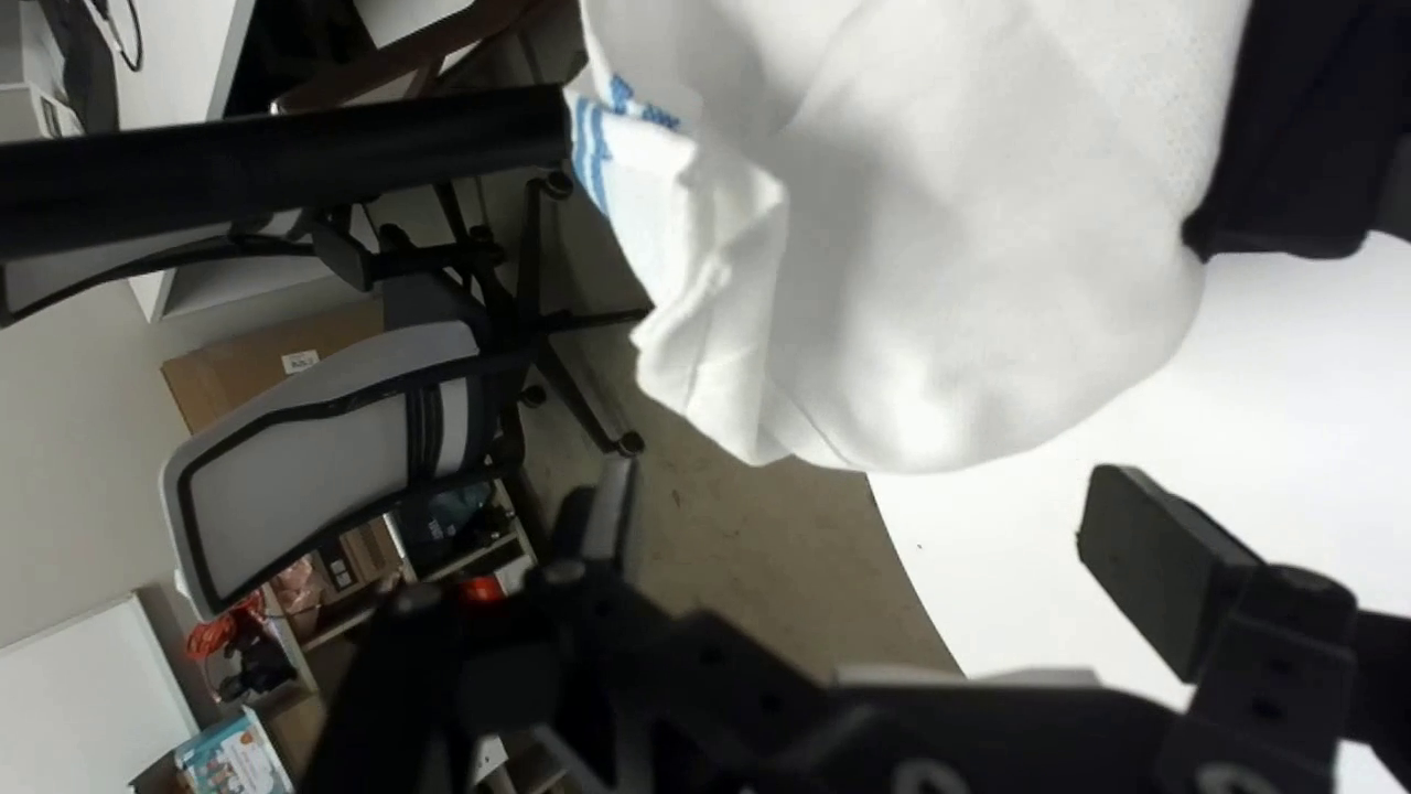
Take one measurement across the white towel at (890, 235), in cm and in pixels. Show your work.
Actual span ≈ 12.0 cm
Opposite edges: (617, 235), (1178, 235)
Span in pixels = 1178 - 617 = 561 px
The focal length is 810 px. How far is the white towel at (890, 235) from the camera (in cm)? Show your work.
Distance = focal length × actual span / span in pixels = 810 × 12.0 / 561 = 17.3 cm
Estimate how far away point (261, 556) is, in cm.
148.4
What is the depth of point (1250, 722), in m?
0.082
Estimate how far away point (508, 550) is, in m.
2.479
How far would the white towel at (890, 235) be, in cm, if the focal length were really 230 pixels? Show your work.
Distance = focal length × actual span / span in pixels = 230 × 12.0 / 561 = 4.9 cm
